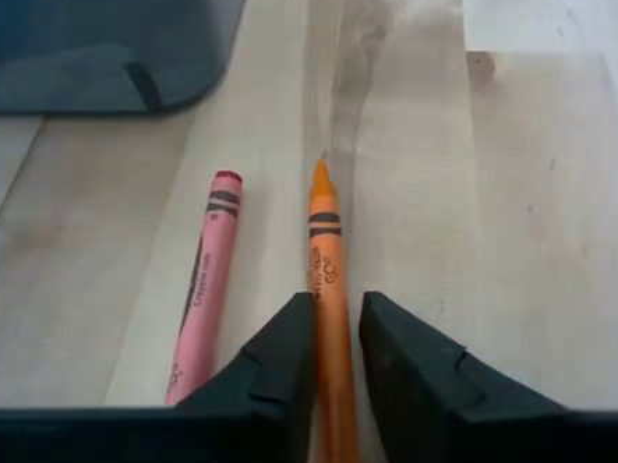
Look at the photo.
Which is further off, the spot at pixel column 267, row 165 or the pink-red crayon seen at column 207, row 282? Answer in a sentence.
Answer:
From the camera's viewpoint, the farther of the spot at pixel column 267, row 165 and the pink-red crayon seen at column 207, row 282 is the spot at pixel column 267, row 165.
Which is further off, the spot at pixel column 394, row 223 or the spot at pixel column 328, row 336? Answer in a sentence.
Answer:
From the camera's viewpoint, the farther of the spot at pixel column 394, row 223 and the spot at pixel column 328, row 336 is the spot at pixel column 394, row 223.
Which is further off, the spot at pixel column 56, row 131 or the orange crayon seen at column 325, row 239? Answer in a sentence.
Answer:
From the camera's viewpoint, the farther of the spot at pixel column 56, row 131 and the orange crayon seen at column 325, row 239 is the spot at pixel column 56, row 131.
Which is further off, the spot at pixel column 81, row 370 or the spot at pixel column 151, row 218? Answer in a sentence.
Answer:
From the camera's viewpoint, the farther of the spot at pixel column 81, row 370 and the spot at pixel column 151, row 218 is the spot at pixel column 151, row 218.
